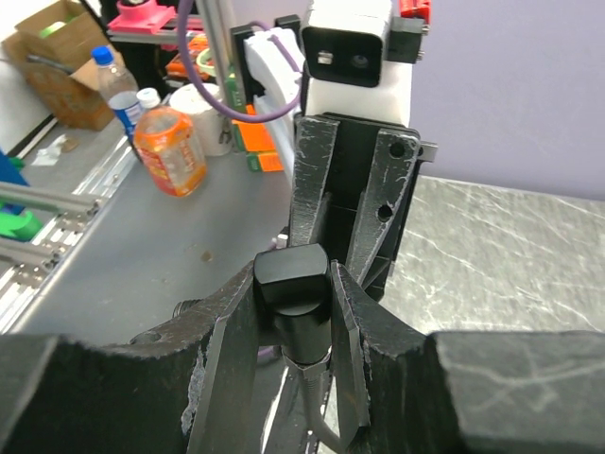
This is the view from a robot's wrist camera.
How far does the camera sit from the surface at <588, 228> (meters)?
About 0.647 meters from the camera.
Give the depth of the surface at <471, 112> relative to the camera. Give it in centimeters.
Around 65.0 centimeters.
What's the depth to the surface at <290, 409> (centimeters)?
Approximately 48.5 centimeters.
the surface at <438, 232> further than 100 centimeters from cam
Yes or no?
No.
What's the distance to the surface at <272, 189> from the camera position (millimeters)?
Approximately 731 millimeters.
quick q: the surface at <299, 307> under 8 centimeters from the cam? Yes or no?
No.
